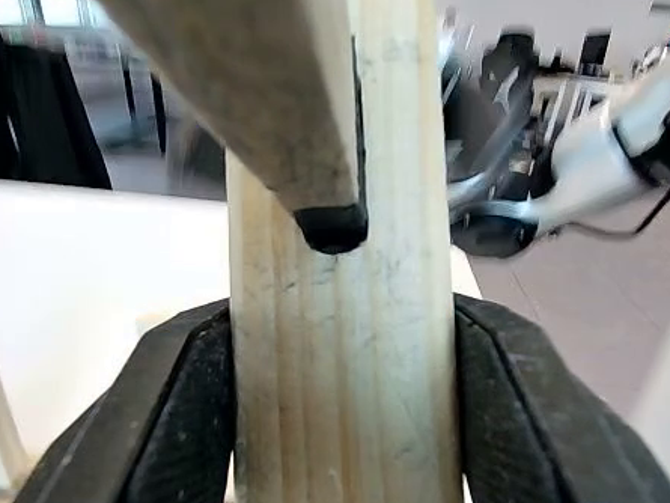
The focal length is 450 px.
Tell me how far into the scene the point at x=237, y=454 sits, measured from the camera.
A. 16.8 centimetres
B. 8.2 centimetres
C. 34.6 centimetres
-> B.
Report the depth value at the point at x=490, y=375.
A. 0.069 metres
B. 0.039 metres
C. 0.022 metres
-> A.
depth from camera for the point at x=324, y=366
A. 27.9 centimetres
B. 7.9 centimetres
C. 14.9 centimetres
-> B.
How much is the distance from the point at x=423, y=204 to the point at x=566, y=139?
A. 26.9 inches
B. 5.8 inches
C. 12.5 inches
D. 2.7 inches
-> C.
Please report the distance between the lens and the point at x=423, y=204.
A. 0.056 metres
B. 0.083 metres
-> B.
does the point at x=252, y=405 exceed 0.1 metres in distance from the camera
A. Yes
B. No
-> B.
